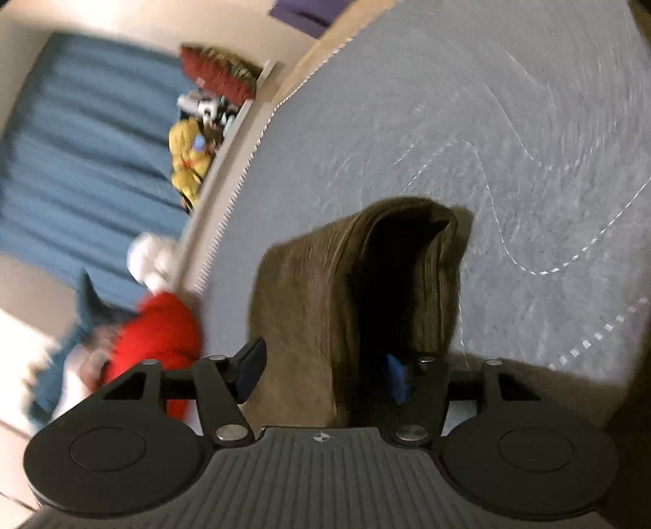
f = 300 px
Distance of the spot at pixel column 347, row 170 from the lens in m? Along the camera's viewing axis, the spot at pixel column 347, row 170 is 0.248 meters out.
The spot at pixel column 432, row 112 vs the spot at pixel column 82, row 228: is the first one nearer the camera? Yes.
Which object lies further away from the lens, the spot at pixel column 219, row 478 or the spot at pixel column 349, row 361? For the spot at pixel column 219, row 478 versus the spot at pixel column 349, row 361, the deeper object is the spot at pixel column 349, row 361.
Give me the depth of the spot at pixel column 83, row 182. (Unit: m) The spot at pixel column 83, row 182 sits 1.364 meters from the camera.
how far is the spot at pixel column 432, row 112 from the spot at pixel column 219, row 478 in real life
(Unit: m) Measured in 3D, the distance from the spot at pixel column 219, row 478 to the spot at pixel column 432, row 112 is 0.195 meters.
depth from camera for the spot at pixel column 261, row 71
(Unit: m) The spot at pixel column 261, row 71 lies at roughly 1.004 meters from the camera.
